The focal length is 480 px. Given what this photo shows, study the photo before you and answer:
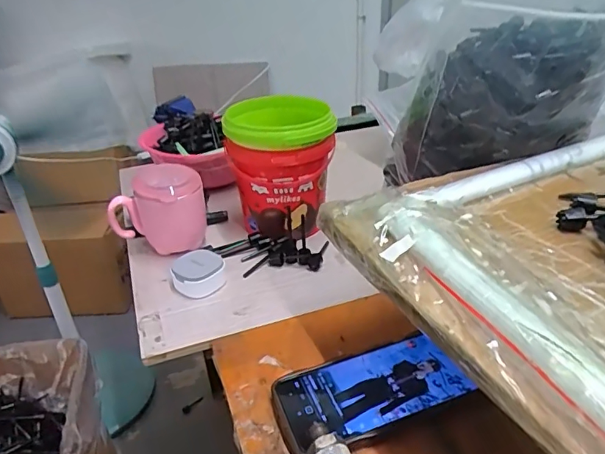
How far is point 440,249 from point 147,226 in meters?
0.378

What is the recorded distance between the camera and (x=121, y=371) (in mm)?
1378

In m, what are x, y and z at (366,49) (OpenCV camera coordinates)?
(0.251, -0.699, 1.883)

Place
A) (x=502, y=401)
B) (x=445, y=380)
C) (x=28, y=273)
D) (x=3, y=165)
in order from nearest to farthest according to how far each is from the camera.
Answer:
1. (x=502, y=401)
2. (x=445, y=380)
3. (x=3, y=165)
4. (x=28, y=273)

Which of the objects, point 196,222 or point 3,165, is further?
point 3,165

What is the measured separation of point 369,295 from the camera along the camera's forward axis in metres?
0.507

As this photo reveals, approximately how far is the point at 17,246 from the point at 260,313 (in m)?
1.290

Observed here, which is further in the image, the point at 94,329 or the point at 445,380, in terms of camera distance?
the point at 94,329

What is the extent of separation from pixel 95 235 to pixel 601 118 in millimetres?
1368

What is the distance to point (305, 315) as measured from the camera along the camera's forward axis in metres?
0.487

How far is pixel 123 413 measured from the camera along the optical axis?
1280 millimetres

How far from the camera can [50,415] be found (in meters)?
0.837

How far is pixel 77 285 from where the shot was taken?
5.122ft

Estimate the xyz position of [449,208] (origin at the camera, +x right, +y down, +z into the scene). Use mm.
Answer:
(111, -14, 362)

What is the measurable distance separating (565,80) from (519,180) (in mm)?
102

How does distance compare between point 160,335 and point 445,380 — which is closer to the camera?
point 445,380

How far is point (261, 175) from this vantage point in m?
0.556

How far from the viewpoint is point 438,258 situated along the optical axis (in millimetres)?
304

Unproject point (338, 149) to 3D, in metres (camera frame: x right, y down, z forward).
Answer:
(0.067, -0.142, 0.880)

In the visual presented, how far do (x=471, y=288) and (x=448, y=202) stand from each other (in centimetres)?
10.7

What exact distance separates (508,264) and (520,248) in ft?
0.089

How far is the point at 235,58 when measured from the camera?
1.768m

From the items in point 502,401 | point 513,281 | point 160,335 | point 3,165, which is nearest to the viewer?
point 502,401
